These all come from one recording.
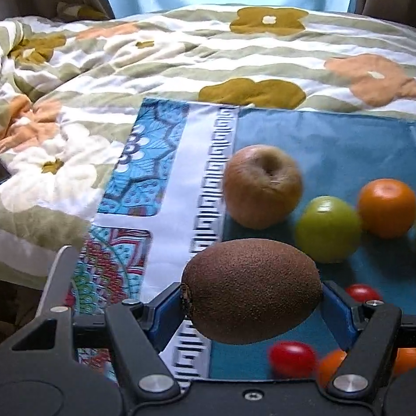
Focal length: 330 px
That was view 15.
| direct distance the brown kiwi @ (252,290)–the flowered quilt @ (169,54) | 38.3 inches |
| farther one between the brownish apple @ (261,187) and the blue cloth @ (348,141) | the blue cloth |
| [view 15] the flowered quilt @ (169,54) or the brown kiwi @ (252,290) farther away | the flowered quilt |
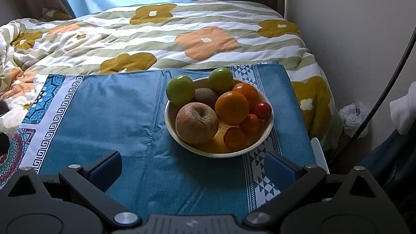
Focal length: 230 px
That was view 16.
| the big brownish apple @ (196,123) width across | 2.8 inches |
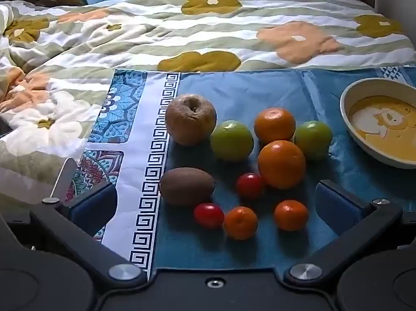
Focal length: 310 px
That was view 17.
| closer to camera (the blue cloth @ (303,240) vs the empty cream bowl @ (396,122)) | the blue cloth |
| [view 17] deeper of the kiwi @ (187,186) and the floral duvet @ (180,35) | the floral duvet |
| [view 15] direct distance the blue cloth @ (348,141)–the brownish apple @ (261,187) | 7.1 inches |
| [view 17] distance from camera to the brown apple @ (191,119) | 15.9 inches |
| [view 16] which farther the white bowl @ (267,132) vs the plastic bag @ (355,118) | the plastic bag |
